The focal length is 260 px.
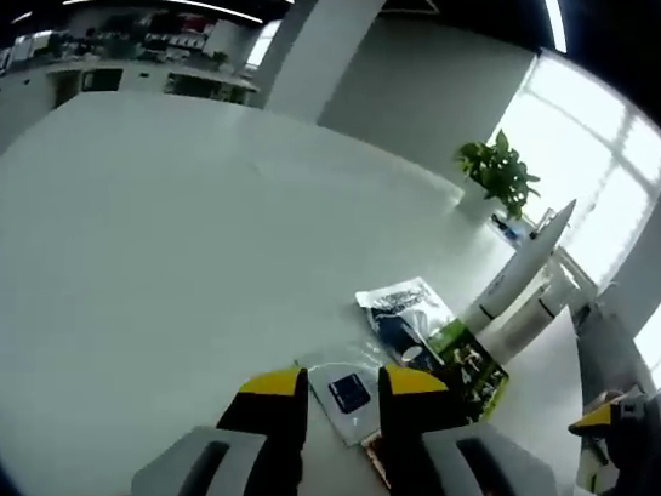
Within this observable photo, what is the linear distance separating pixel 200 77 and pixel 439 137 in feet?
7.50

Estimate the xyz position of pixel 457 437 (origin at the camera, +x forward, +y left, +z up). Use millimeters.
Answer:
(50, -35, -52)

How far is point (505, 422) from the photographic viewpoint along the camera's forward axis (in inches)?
5.85

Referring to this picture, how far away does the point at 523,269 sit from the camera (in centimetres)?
19.6

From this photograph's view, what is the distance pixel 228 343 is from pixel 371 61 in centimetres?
360.8

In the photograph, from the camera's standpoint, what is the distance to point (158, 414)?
0.256ft

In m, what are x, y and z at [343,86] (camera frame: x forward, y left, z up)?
(3.004, -0.163, 2.194)

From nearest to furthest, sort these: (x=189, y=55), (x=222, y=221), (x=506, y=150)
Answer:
1. (x=222, y=221)
2. (x=506, y=150)
3. (x=189, y=55)

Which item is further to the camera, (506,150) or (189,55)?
(189,55)

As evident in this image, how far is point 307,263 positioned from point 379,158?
0.81 metres

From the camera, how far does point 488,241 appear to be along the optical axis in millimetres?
686

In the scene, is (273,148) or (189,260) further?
(273,148)

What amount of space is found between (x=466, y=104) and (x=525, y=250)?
255.8cm

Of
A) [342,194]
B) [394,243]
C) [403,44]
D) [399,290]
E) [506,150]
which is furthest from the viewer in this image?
[403,44]

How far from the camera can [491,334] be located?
24.3 cm

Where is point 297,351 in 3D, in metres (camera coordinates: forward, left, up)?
(0.146, 0.020, -0.062)

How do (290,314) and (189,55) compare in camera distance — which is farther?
(189,55)

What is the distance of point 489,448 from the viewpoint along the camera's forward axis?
4.1 cm

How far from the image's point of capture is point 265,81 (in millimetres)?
2146

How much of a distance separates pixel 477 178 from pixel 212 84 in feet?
7.54

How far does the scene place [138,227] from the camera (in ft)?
0.52

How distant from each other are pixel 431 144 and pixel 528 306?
252.1cm

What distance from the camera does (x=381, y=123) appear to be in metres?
2.69
